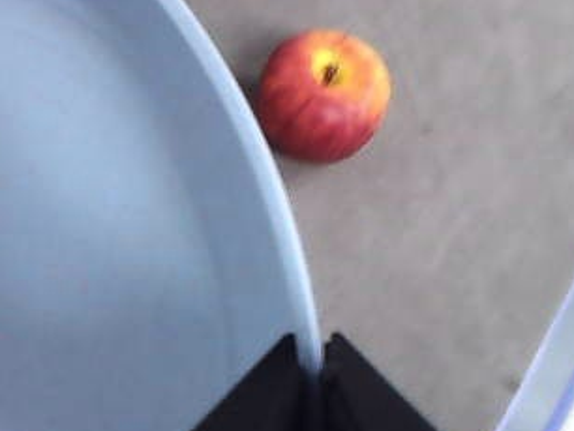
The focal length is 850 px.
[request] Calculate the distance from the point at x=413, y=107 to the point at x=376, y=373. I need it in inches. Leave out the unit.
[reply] 17.2
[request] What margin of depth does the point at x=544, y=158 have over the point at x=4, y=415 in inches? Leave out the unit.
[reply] 14.5
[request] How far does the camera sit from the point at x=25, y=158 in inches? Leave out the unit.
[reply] 6.5
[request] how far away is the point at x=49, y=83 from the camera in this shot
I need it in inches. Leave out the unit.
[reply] 6.3
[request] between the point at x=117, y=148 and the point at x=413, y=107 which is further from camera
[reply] point at x=413, y=107
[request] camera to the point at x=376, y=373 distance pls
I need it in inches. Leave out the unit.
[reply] 4.5
